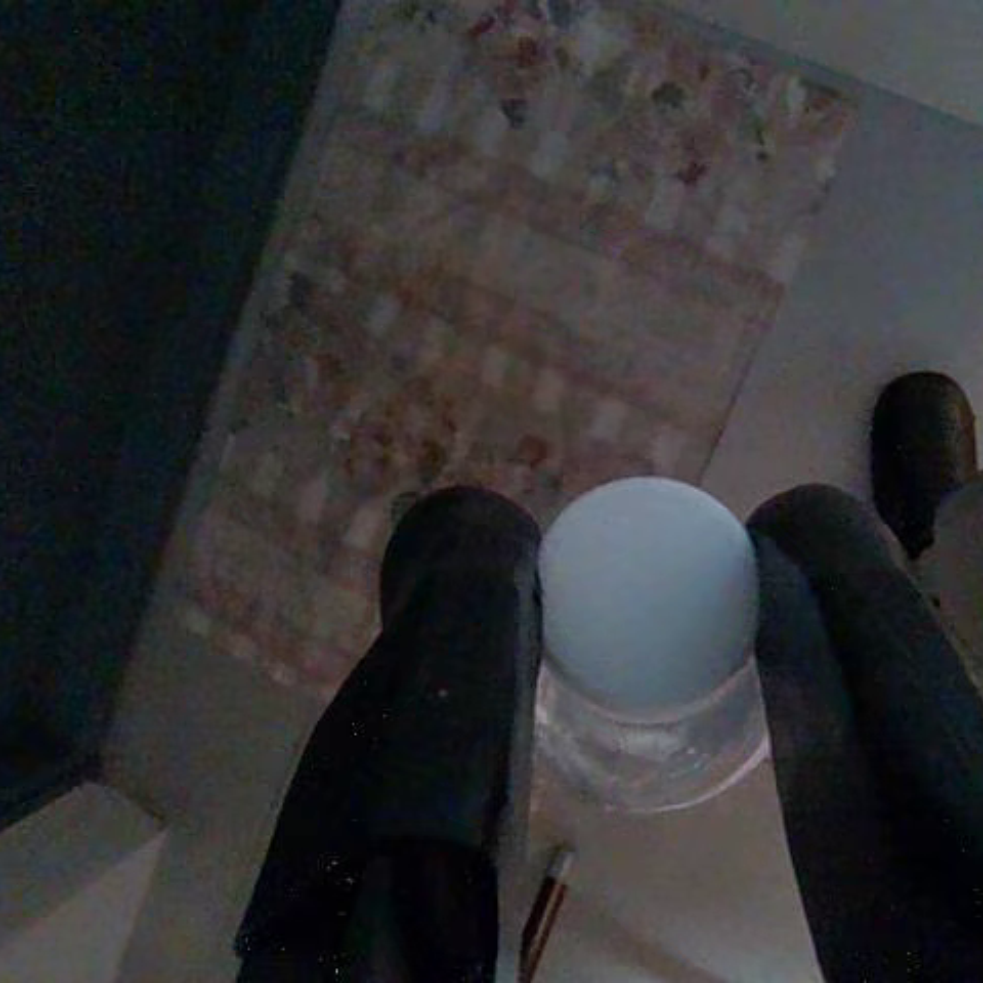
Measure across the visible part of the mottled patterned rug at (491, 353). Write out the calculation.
Real span ≈ 40.1 cm
Opposite edges: (275, 272), (716, 439)
Span in pixels = sqrt((716 - 275)^2 + (439 - 272)^2) = 472 px
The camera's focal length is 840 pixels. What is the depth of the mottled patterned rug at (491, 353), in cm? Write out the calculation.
Distance from the camera = focal length * real span / span in pixels = 840 * 40.1 / 472 = 71.4 cm
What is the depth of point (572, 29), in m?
0.63
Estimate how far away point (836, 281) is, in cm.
61.2
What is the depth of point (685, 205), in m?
0.63
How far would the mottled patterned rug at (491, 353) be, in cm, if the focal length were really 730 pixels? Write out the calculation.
Distance from the camera = focal length * real span / span in pixels = 730 * 40.1 / 472 = 62.0 cm
